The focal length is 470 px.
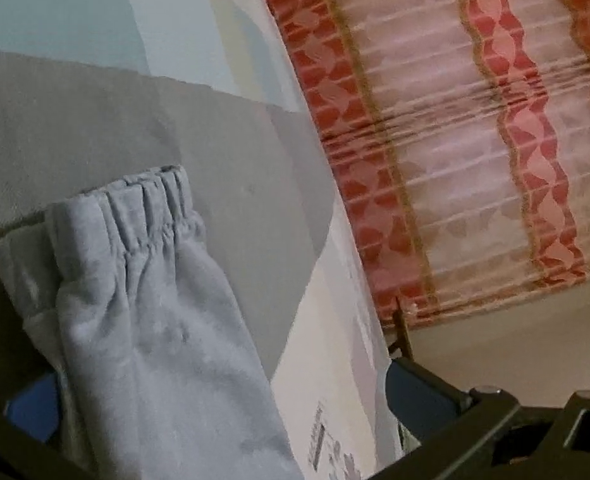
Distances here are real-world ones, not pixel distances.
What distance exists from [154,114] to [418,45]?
94.37 inches

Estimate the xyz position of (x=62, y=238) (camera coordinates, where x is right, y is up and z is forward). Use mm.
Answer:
(-62, 1, 116)

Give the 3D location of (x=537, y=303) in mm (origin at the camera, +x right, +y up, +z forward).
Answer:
(1518, -379, 2631)

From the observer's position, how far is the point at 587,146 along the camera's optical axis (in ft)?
7.647

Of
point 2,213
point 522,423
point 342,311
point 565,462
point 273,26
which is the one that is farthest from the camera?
point 273,26

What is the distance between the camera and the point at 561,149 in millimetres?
2357

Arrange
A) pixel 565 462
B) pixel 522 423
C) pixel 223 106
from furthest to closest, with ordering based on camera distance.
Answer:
pixel 223 106 > pixel 522 423 > pixel 565 462

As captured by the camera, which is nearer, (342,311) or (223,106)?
(223,106)

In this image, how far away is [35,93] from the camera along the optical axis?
149 mm

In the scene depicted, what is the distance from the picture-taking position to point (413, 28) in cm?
228.9

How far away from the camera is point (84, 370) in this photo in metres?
0.113

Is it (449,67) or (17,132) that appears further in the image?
(449,67)

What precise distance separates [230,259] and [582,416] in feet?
0.773

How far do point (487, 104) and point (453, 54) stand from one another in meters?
0.325

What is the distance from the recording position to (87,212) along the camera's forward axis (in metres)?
0.119

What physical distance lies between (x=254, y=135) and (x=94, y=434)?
382 mm

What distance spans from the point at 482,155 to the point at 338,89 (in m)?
0.863

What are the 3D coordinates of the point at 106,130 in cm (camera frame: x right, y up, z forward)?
(-8.2, 4.9, 19.2)

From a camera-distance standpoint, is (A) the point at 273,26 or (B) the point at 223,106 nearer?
(B) the point at 223,106

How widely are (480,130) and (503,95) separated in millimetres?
240

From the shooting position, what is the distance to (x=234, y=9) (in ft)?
1.980

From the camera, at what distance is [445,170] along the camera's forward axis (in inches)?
97.43

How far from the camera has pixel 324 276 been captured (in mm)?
609
